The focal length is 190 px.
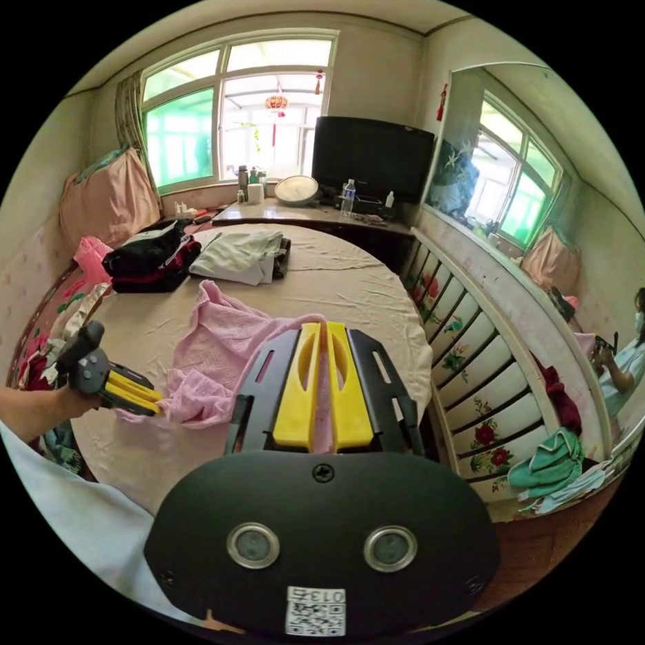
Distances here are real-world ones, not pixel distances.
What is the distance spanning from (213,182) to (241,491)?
2.12 metres

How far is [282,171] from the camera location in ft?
4.47

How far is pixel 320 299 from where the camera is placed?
58.7cm

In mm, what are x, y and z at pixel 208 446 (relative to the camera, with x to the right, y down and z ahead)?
(-205, 223, 267)

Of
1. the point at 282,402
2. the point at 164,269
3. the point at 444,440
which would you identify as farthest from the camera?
the point at 444,440

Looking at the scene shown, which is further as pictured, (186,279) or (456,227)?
(456,227)

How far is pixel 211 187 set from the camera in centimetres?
129.3

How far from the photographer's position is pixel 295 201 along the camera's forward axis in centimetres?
116.9

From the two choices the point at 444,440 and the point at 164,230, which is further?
the point at 444,440

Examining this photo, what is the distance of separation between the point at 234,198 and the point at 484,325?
6.434 ft

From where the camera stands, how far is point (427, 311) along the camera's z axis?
1036mm

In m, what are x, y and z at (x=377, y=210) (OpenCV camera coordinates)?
(0.386, -0.784, 1.182)

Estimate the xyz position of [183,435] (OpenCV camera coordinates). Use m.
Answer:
(-0.262, 0.212, 0.268)

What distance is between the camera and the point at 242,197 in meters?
1.22

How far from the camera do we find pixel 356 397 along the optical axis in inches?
2.87

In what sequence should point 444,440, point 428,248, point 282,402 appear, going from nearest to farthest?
point 282,402
point 444,440
point 428,248

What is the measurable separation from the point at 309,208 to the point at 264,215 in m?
0.34

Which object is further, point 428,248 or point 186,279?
point 428,248

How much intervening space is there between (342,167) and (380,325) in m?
1.26

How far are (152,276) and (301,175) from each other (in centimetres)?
128.9

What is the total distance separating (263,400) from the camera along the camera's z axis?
7.0 centimetres

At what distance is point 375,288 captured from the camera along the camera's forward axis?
0.66 meters

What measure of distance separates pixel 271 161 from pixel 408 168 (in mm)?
1120
